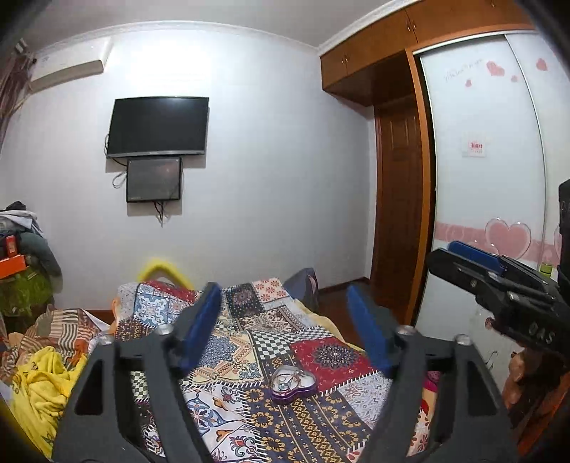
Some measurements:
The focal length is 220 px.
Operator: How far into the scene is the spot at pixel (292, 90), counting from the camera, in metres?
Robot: 1.655 m
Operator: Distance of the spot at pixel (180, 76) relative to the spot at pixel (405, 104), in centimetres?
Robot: 201.9 cm
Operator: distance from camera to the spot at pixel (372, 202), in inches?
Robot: 87.3 in
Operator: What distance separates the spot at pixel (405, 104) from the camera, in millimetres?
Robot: 1647 mm
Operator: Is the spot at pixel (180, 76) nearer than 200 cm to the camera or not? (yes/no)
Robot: yes
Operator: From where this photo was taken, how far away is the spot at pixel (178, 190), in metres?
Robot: 1.314 m
